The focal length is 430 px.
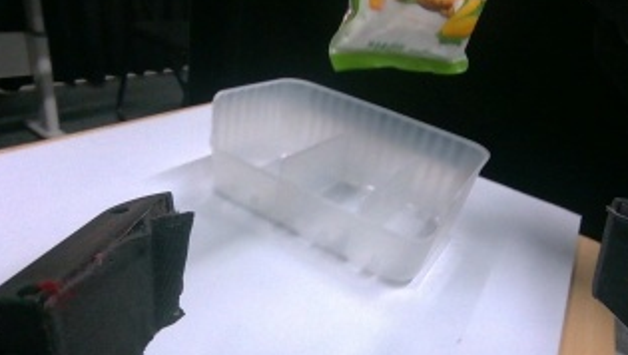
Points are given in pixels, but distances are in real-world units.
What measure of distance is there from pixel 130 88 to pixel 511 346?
2.399 metres

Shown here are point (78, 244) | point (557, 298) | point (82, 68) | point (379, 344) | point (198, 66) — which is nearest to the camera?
point (78, 244)

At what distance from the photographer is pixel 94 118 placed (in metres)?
1.975

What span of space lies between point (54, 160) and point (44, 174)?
0.027 meters

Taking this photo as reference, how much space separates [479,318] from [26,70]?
1791mm

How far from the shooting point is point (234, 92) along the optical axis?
16.45 inches

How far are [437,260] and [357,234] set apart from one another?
0.095 m

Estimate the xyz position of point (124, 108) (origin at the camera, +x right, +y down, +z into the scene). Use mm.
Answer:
(-885, -321, 2120)

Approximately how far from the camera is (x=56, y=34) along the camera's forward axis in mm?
2119

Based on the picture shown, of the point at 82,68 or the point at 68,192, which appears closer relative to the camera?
the point at 68,192

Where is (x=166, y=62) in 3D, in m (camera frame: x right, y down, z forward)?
(-0.849, -0.662, 2.612)

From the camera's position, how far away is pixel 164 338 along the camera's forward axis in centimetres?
26.9

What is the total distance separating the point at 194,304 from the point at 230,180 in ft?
0.444

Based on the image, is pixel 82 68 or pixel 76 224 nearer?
pixel 76 224

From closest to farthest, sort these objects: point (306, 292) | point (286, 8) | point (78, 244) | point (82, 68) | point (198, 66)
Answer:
point (78, 244)
point (306, 292)
point (286, 8)
point (198, 66)
point (82, 68)

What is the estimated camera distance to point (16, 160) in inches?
16.49

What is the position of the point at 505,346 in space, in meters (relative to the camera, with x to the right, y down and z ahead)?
(0.141, 0.124, 0.302)

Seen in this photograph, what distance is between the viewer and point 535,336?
1.037 feet

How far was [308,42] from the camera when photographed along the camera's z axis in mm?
1331

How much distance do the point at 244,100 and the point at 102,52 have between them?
218.5 centimetres

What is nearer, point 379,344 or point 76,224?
point 379,344

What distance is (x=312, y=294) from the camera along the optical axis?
322mm

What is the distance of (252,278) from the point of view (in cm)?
32.9
